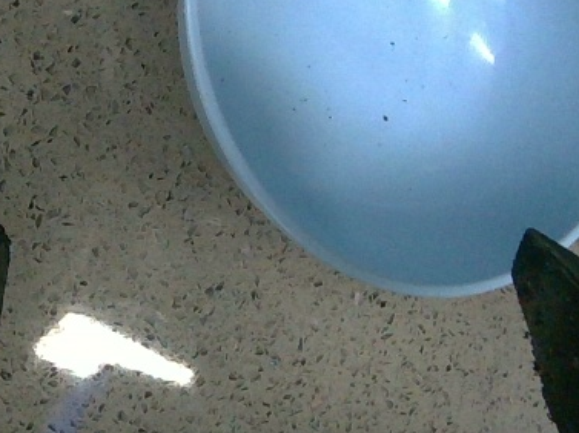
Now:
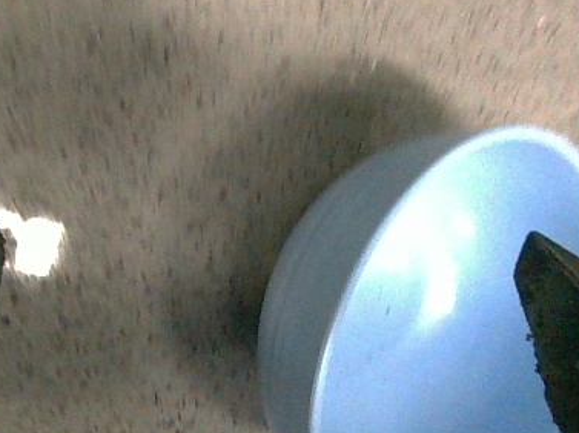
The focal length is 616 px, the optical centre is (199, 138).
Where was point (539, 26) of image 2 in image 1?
out of view
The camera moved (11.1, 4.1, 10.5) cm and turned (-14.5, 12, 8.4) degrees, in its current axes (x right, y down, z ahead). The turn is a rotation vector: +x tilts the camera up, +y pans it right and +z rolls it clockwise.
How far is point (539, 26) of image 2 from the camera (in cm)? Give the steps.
Same point in image 1: out of view, so can't triangulate
Depth by eye ≈ 24.5 cm
